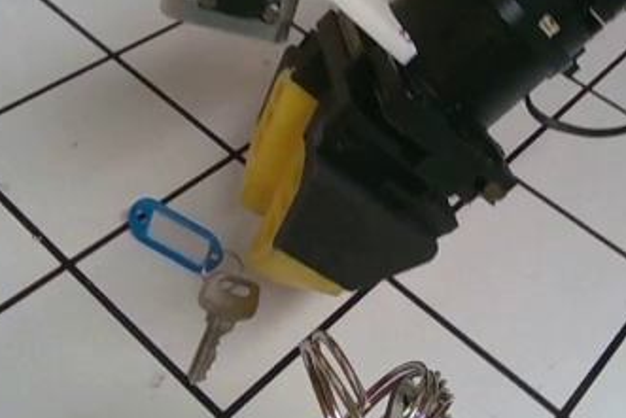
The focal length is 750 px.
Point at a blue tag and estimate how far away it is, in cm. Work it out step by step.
Location: (148, 209)
Edges: (131, 211), (220, 262)
Span in pixels = √((220 − 131)² + (262 − 211)²) = 103 px
Real span ≈ 5.0 cm
Distance = focal length × real span / span in pixels = 750 × 5.0 / 103 = 36.4 cm
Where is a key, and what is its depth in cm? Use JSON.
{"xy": [227, 299], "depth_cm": 32.8}
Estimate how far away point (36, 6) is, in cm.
43.5
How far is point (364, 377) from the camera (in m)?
0.315
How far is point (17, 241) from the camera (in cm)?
33.1
